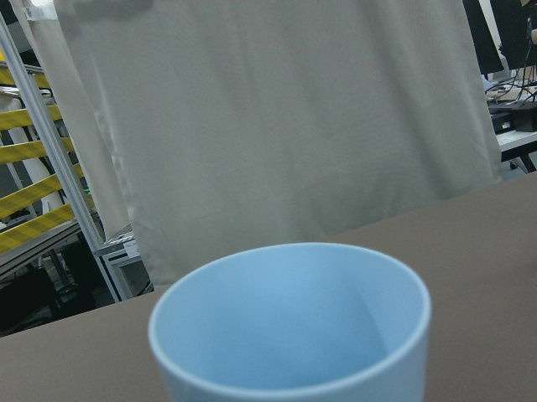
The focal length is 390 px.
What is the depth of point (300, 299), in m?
0.180
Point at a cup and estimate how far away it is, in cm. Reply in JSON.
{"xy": [300, 322], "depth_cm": 18.0}
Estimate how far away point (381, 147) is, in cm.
106.2
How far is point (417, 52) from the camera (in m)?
0.996
